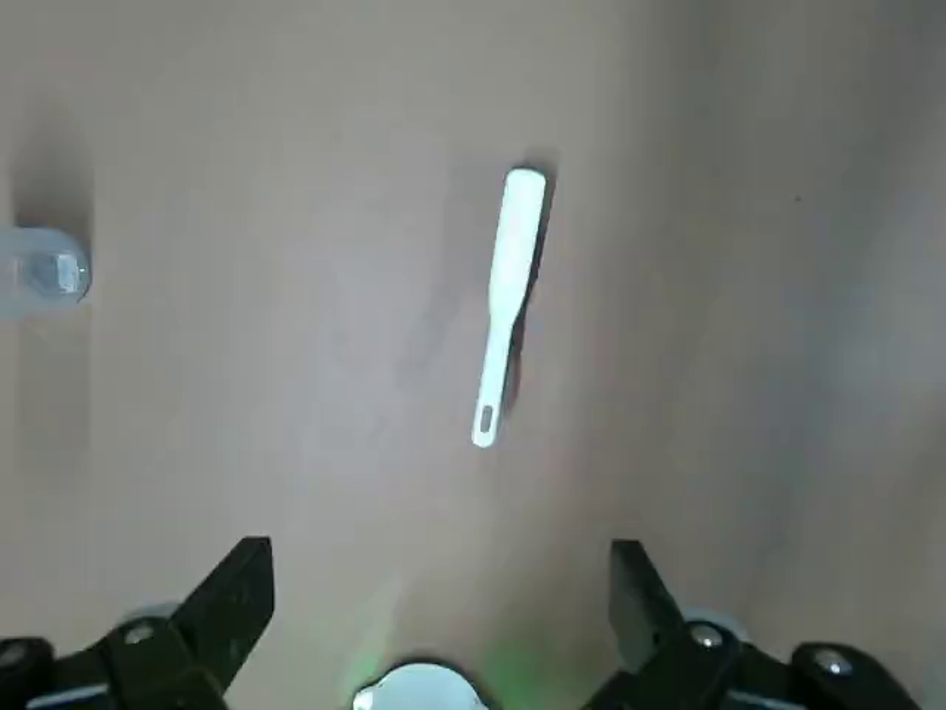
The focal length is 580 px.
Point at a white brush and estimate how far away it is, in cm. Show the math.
Location: (523, 195)
Edge pixels: (482, 447), (527, 170)
Apparent size = √((527 - 482)² + (447 - 170)²) = 281 px
Real size ≈ 27.5 cm
Distance = focal length × real size / apparent size = 580 × 27.5 / 281 = 56.8 cm
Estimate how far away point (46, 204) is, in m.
0.629
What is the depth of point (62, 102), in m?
0.605
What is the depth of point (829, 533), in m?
0.670
